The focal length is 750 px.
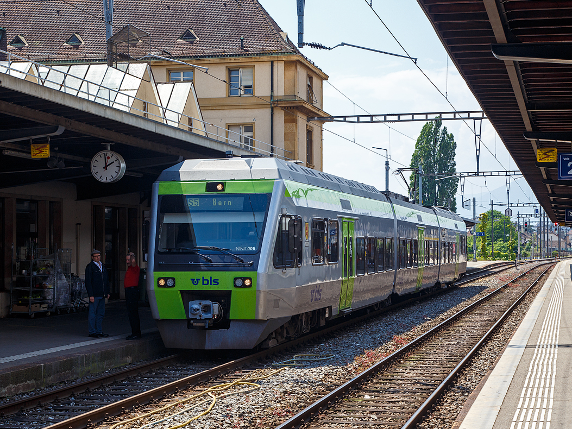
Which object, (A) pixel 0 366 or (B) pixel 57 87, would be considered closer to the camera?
(A) pixel 0 366

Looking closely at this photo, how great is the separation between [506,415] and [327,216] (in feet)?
23.8

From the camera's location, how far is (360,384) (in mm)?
10069

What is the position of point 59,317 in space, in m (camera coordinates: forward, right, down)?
(17.00, -5.13, 2.33)

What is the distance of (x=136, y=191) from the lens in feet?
62.6

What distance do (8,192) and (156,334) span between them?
5.55 metres

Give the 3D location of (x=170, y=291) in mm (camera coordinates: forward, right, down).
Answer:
(11786, -1812, 1218)

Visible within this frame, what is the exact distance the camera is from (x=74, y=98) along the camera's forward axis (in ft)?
39.1

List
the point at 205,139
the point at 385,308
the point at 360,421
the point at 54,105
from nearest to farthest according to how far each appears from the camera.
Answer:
the point at 360,421
the point at 54,105
the point at 205,139
the point at 385,308

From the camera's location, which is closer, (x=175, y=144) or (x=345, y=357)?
(x=345, y=357)

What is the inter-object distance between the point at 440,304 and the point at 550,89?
11580mm

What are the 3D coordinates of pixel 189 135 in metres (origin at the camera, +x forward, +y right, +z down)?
(15.92, -2.04, -1.68)

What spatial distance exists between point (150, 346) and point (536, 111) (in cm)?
841

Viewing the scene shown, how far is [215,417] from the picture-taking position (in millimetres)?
8031

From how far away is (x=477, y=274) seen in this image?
46.5m

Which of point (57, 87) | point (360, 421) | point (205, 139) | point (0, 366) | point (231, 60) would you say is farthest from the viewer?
point (231, 60)

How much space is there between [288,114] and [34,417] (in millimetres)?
31960

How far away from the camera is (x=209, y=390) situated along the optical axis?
946 centimetres

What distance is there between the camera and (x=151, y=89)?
29165 mm

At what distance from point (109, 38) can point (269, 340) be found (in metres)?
12.9

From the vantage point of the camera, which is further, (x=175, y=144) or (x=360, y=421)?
(x=175, y=144)

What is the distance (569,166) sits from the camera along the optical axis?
15.7 metres

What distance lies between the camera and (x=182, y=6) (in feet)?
142
